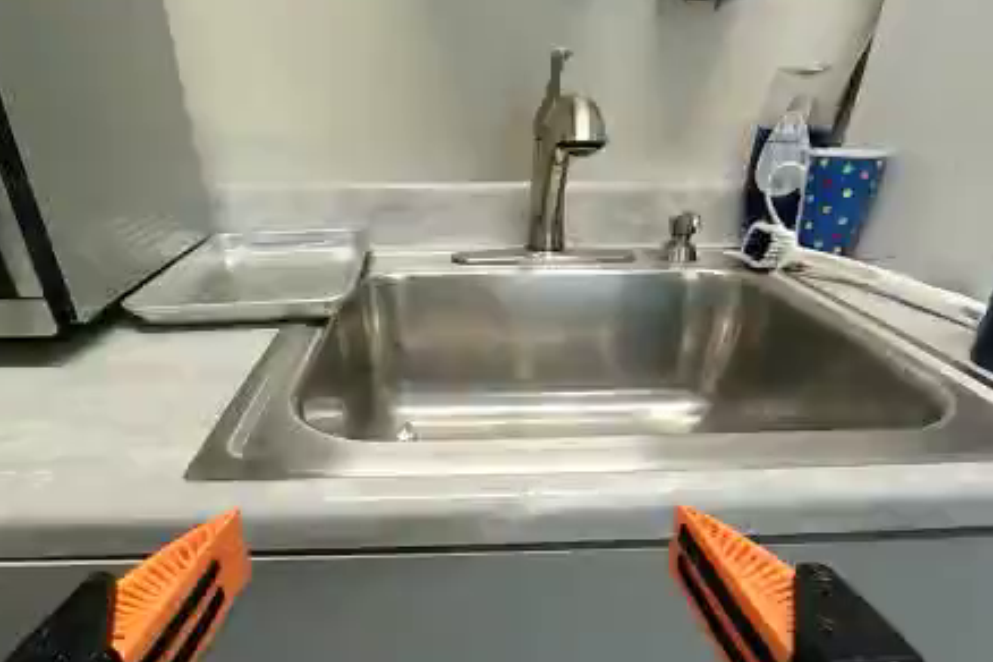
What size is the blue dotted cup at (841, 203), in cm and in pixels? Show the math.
Real size ≈ 12.4 cm
Edges: (831, 252), (852, 150)
Size in the image = √((852 - 831)² + (252 - 150)²) = 104 px
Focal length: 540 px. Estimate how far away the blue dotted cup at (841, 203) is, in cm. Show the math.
Distance from the camera = focal length · real size / size in the image = 540 · 12.4 / 104 = 64.4 cm
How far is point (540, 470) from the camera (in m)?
0.35
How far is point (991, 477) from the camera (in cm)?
34.5
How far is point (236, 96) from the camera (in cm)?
75.1
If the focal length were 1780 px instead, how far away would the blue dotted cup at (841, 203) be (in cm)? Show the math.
Distance from the camera = focal length · real size / size in the image = 1780 · 12.4 / 104 = 212.2 cm
